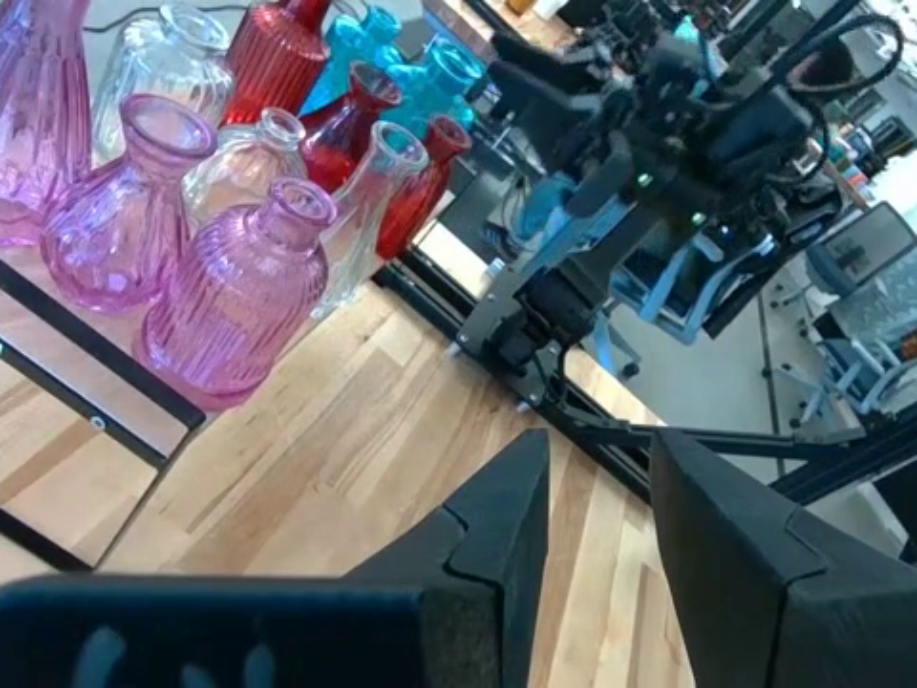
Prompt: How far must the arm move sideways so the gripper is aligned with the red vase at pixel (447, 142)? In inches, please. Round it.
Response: left by 3 inches

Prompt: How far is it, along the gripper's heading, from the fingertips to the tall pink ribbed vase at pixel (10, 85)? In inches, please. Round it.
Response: about 7 inches

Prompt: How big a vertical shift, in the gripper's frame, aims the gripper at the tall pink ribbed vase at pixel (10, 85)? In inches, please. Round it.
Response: up by 3 inches

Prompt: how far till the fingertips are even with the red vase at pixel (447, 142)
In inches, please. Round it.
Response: about 15 inches

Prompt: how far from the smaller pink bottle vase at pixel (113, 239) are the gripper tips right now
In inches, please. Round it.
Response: about 11 inches

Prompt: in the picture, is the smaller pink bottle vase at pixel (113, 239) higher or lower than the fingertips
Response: higher

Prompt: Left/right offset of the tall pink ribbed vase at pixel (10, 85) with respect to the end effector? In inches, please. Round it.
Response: left by 9 inches

